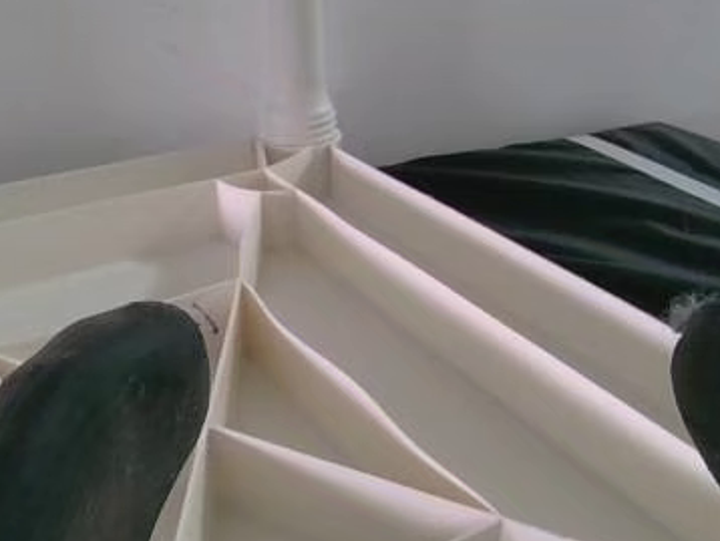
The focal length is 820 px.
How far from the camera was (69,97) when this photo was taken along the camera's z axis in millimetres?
440

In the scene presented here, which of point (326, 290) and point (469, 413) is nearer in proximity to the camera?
point (469, 413)

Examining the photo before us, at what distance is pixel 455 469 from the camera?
26.3 centimetres

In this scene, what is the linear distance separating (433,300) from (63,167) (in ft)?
0.778

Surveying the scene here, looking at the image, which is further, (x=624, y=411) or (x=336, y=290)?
(x=336, y=290)

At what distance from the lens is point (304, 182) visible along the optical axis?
45.9 centimetres

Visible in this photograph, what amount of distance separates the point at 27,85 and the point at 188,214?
111 mm

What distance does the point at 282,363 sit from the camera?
0.306m

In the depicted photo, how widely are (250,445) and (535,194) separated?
30.3 cm

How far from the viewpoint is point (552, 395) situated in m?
0.289

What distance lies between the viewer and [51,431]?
66 millimetres

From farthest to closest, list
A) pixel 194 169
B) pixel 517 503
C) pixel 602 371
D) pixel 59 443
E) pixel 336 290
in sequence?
pixel 194 169 → pixel 336 290 → pixel 602 371 → pixel 517 503 → pixel 59 443

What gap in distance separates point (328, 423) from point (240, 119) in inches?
10.23

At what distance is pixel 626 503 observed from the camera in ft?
0.814

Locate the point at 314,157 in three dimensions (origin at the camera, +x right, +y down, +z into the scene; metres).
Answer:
(-0.027, -0.065, 0.473)

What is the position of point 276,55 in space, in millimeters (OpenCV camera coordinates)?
(-49, -124, 469)

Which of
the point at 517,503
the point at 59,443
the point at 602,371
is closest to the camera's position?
the point at 59,443

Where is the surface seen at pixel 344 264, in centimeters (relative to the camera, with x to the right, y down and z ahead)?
(-0.8, -0.2, 38.4)

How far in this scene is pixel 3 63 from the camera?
42.0cm

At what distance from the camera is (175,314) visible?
0.300 ft

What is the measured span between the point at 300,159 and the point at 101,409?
404mm

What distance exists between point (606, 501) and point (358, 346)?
12.1cm

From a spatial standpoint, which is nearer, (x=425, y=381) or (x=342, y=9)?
(x=425, y=381)
